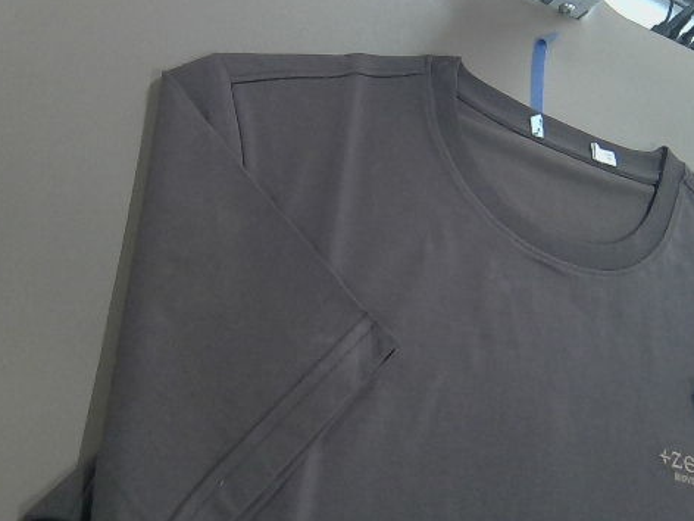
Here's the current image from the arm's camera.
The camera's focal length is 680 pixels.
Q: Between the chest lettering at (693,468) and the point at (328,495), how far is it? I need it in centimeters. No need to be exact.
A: Around 23 centimeters.
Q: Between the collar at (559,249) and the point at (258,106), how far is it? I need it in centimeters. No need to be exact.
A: Around 20 centimeters.
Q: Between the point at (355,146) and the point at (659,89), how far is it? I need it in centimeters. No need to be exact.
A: Around 27 centimeters.
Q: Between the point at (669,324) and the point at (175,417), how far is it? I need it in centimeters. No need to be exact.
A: Around 31 centimeters.
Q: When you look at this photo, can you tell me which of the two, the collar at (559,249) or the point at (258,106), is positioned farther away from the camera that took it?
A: The collar at (559,249) is more distant.
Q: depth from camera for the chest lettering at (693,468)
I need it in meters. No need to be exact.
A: Maybe 0.41 meters.
